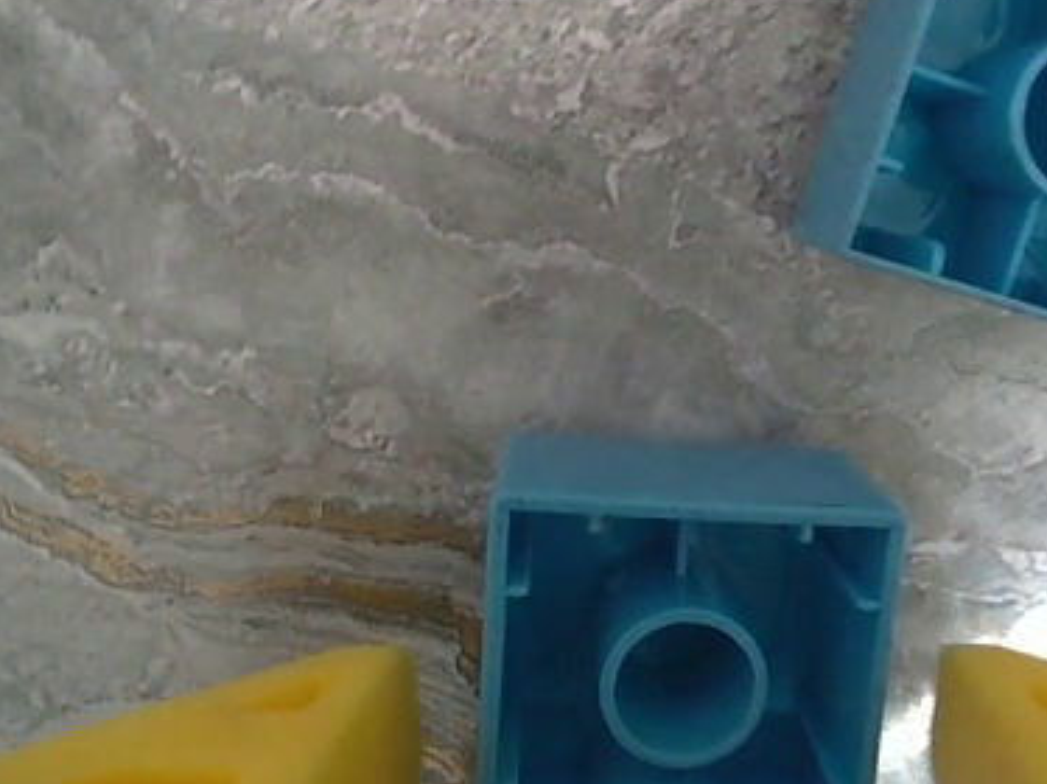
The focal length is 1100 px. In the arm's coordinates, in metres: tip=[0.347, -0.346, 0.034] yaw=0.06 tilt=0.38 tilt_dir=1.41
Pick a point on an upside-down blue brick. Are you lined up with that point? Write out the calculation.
Upside-down blue brick: at (690, 673)
Going straight down, the gripper lands at: (673, 708)
Offset right in the image ~ 0.001 m
Offset up in the image ~ 0.002 m
Image right, in the arm's axes = (cos(yaw), sin(yaw)) = (cos(0.06), sin(0.06)) = (0.998, 0.060)
Image up, in the arm's axes = (-sin(yaw), cos(yaw)) = (-0.060, 0.998)
Move = offset right * image right + offset up * image up = 0.001 * (0.998, 0.060) + 0.002 * (-0.060, 0.998) = (0.001, 0.002) m
New position = tip + move = (0.347, -0.346) + (0.001, 0.002) = (0.348, -0.344) m
Length of the move = sqrt(0.001**2 + 0.002**2) = 0.002 m
Lined up (within 0.02 m)? 0.002 < 0.02, so yes
